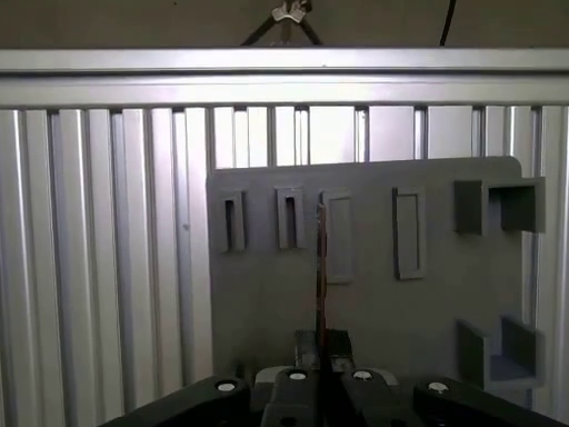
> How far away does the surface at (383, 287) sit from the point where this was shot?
11.3 inches.
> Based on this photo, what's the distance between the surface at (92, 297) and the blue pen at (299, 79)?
Not visible.
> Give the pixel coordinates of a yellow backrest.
Not in the image.
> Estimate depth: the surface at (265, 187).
10.9 inches.
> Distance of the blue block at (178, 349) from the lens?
Not in frame.
